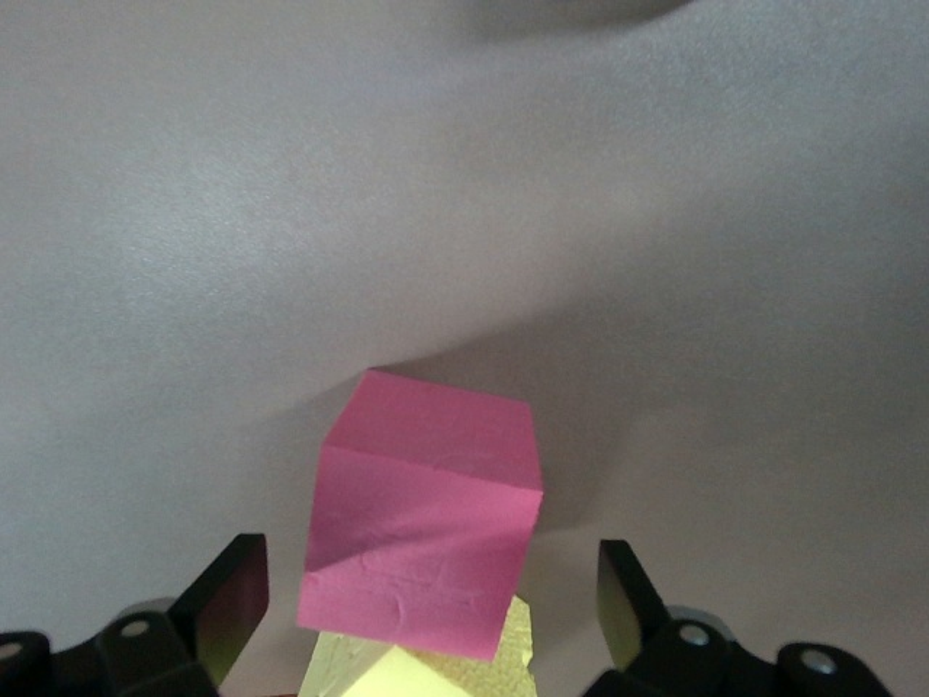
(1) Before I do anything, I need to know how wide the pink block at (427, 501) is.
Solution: 5.9 centimetres
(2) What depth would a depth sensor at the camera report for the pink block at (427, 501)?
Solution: 15.0 centimetres
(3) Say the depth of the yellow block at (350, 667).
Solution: 18.2 centimetres
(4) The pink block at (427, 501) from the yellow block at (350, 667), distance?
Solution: 7.5 centimetres
